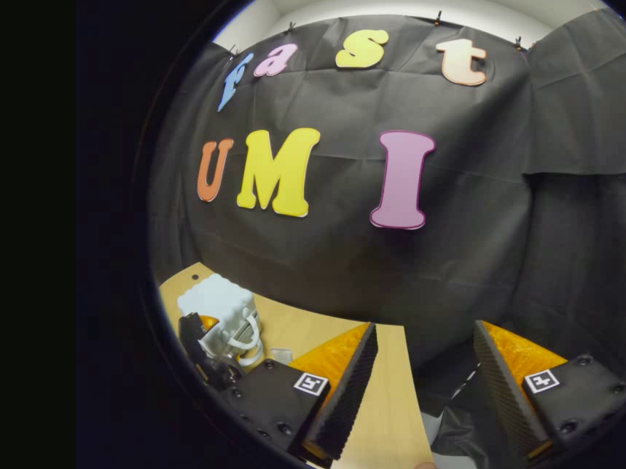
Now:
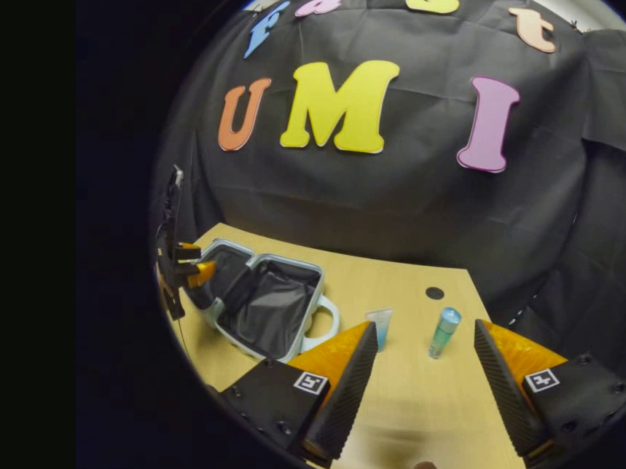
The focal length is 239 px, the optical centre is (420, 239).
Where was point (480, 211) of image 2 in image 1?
[407, 268]
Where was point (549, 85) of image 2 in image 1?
[474, 122]
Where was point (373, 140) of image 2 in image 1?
[300, 205]
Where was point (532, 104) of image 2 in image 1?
[452, 149]
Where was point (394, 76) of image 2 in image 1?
[315, 143]
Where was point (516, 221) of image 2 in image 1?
[450, 276]
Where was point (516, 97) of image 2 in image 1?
[431, 145]
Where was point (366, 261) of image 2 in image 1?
[303, 317]
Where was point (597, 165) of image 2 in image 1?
[542, 200]
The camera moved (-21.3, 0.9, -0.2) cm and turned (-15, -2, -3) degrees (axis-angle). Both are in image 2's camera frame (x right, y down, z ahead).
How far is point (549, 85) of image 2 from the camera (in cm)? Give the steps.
In image 1: (474, 122)
Lens distortion: too large to triangulate
Depth by eye ≈ 57.1 cm
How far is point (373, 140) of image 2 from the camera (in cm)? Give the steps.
In image 1: (300, 205)
Lens distortion: too large to triangulate
Depth by eye ≈ 64.4 cm
